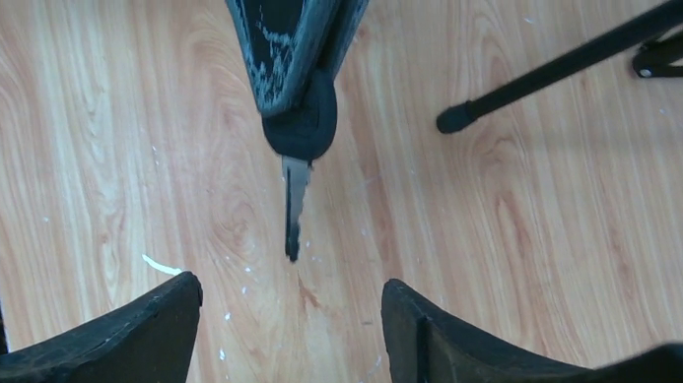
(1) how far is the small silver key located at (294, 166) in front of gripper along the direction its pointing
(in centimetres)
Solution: 1.6cm
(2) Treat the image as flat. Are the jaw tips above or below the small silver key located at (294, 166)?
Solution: below
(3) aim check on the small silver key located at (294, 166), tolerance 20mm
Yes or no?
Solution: no
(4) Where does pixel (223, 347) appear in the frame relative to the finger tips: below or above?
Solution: below
